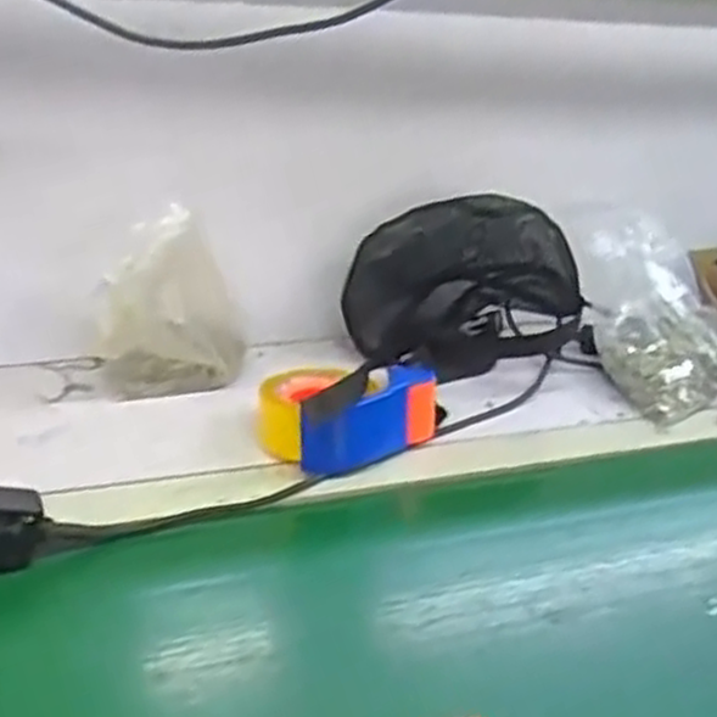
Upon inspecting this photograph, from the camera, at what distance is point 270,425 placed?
792mm

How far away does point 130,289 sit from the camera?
0.827 m

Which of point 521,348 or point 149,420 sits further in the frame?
point 521,348

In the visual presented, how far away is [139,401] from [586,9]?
114.9 centimetres

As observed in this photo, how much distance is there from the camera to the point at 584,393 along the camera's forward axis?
3.172 feet

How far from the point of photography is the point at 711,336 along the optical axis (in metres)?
0.974

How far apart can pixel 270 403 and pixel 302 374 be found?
0.183 feet

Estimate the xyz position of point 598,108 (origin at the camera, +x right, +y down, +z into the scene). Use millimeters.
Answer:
(485, -503, 1913)

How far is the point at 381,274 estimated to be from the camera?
37.94 inches

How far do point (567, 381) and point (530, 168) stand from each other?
3.861 feet

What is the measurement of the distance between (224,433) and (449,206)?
33.8 centimetres

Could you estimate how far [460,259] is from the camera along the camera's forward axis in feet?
3.339

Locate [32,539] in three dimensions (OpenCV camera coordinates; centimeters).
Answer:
(-23.0, 12.8, 64.5)

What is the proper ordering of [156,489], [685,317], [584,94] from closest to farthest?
1. [156,489]
2. [685,317]
3. [584,94]

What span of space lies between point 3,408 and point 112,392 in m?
0.101

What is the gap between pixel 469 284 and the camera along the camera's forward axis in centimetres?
103.7

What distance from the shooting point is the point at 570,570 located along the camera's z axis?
0.722 metres

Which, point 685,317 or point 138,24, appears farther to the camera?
point 685,317

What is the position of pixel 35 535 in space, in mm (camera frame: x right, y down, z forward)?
(-227, 124, 645)

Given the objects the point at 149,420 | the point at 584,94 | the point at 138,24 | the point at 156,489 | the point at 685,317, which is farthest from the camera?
the point at 584,94

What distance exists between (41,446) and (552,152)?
1.503m

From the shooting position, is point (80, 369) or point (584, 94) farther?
point (584, 94)

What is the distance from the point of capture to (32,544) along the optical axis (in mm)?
646
